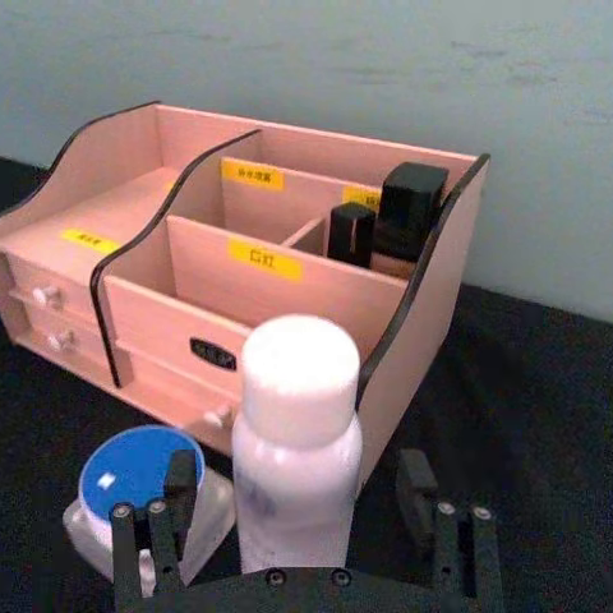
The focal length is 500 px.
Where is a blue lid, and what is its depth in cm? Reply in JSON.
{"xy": [125, 471], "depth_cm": 22.0}
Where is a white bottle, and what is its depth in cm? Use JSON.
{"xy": [295, 433], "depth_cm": 14.3}
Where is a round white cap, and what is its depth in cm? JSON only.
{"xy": [300, 358], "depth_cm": 14.2}
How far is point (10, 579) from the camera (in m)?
0.237
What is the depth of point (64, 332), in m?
0.347
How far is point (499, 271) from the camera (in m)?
0.434
